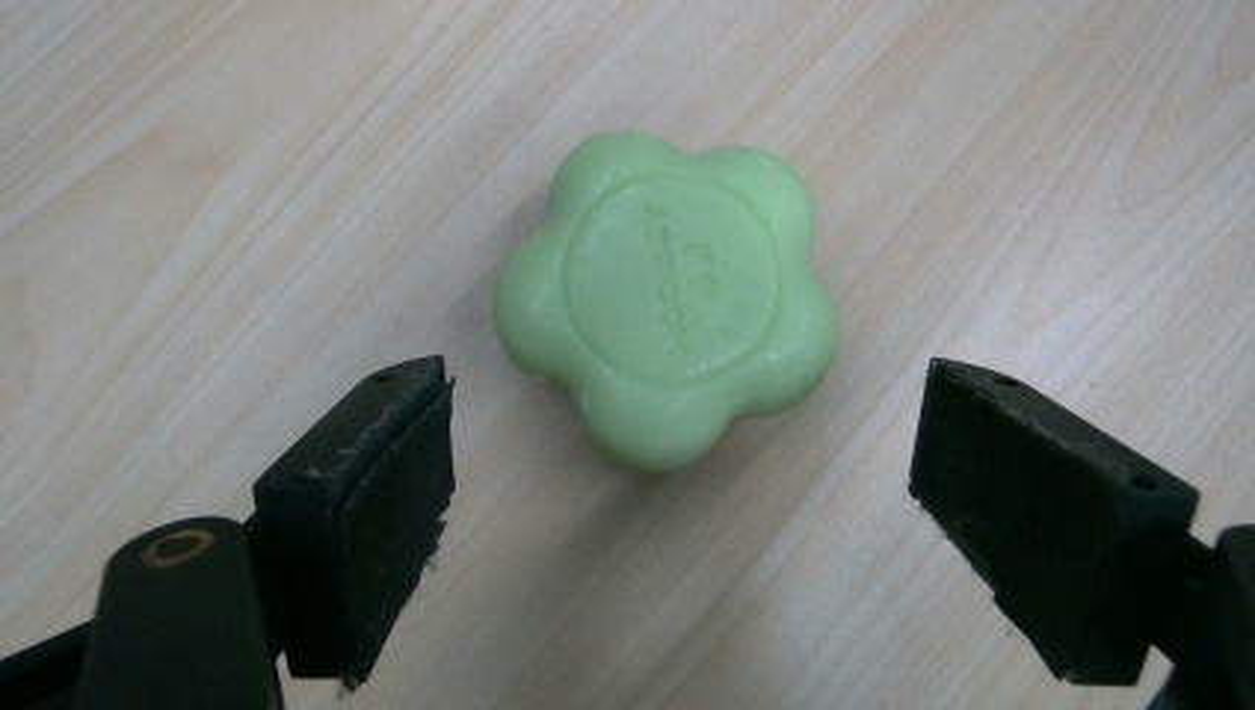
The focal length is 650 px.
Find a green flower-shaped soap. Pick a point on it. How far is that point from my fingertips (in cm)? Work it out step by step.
Where the fingertips would meet: pixel (682, 398), depth ≈ 11.4 cm
Green flower-shaped soap: pixel (667, 315), depth ≈ 11.2 cm
Ahead = object depth - fingertip depth = 11.2 - 11.4 = -0.2 cm
Right of the fingertips ≈ -0.3 cm
Down from the fingertips ≈ -1.4 cm
Total distance = √(ahead² + right² + down²) = √((-0.2)² + (-0.3)² + (-1.4)²) = 1.4 cm
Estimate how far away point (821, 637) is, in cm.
13.9
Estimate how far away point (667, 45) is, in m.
0.158
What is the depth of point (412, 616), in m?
0.139
